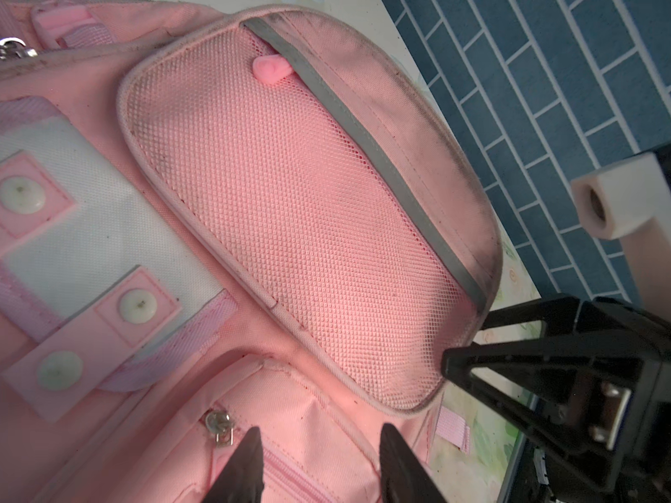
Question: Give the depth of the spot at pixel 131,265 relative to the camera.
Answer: 12.4 cm

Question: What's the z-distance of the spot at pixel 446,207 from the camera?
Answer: 21.8 cm

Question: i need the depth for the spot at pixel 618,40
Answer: 42.8 cm

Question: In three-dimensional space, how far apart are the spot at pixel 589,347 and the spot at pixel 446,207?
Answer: 11.6 cm

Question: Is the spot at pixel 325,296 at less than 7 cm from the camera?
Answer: nope

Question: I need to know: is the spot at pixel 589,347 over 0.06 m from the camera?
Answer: yep

